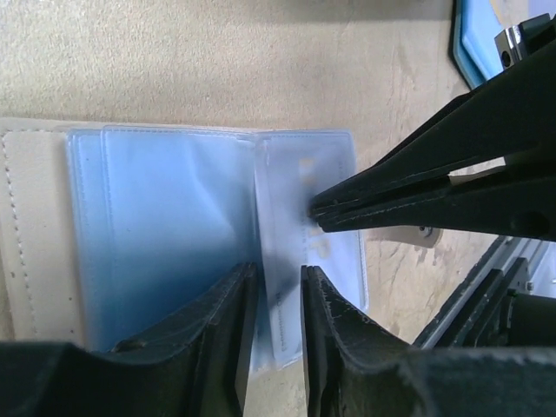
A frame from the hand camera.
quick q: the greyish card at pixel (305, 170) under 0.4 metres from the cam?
Yep

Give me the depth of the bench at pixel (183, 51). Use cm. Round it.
14

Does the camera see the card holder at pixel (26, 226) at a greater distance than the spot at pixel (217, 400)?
Yep

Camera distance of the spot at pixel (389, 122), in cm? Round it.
24

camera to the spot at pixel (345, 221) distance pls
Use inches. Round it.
6

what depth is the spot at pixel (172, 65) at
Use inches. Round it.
5

